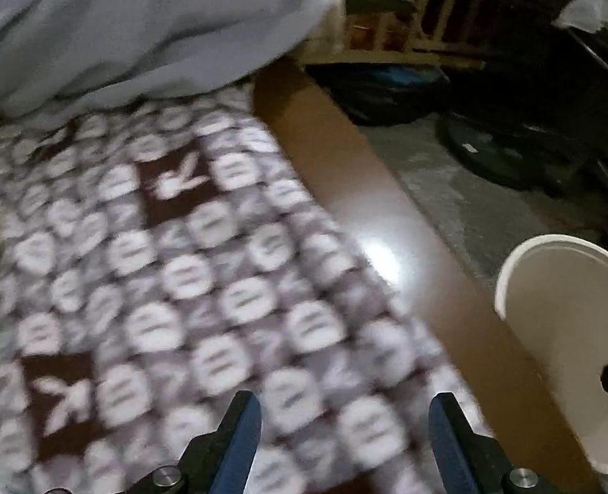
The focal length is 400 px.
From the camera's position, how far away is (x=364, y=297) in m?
0.18

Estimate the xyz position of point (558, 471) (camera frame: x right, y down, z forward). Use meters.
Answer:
(0.127, 0.109, 0.145)

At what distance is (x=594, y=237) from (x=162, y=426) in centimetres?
121.6

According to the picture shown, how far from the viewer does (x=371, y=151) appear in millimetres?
285

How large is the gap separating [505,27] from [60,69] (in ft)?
3.84

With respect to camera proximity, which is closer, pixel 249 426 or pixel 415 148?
pixel 249 426

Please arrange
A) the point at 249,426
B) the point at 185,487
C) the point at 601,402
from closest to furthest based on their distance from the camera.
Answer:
the point at 185,487
the point at 249,426
the point at 601,402

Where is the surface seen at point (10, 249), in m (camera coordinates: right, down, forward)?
(-0.183, -0.007, 0.199)

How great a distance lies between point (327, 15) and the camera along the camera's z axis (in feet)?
1.01

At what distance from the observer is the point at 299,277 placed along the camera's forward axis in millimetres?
203

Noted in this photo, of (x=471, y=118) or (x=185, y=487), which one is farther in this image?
(x=471, y=118)

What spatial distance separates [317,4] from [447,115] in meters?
1.01

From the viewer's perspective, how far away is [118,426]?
0.14 metres

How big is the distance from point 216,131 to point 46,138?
0.16 metres

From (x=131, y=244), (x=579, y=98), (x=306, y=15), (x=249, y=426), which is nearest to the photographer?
(x=249, y=426)

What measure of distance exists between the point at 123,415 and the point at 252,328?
0.238 feet

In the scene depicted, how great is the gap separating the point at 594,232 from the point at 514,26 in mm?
673

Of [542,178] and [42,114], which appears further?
[542,178]

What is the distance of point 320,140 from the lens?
28.7 cm

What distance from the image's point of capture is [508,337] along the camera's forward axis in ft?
0.64

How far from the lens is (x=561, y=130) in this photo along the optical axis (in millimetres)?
1105

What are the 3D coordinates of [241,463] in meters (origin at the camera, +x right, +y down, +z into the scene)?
(-0.018, 0.056, 0.093)

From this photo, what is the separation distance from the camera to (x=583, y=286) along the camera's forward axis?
0.38 metres
